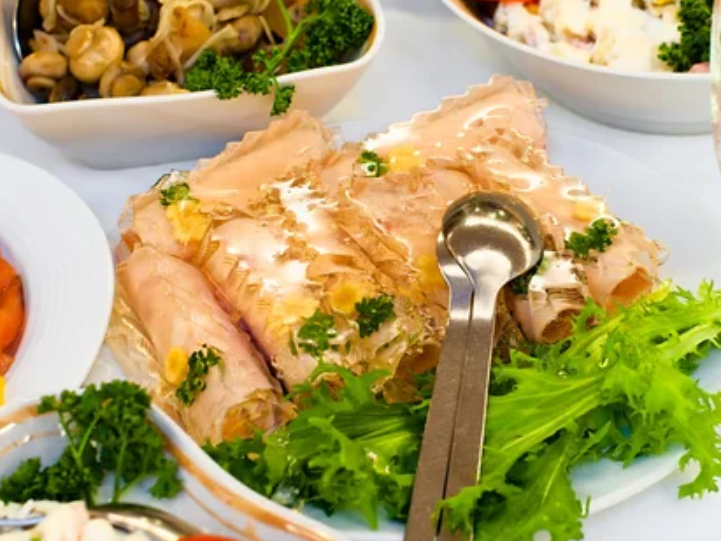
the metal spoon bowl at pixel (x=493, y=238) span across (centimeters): 4.3
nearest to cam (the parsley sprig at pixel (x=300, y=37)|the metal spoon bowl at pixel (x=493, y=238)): metal spoon bowl
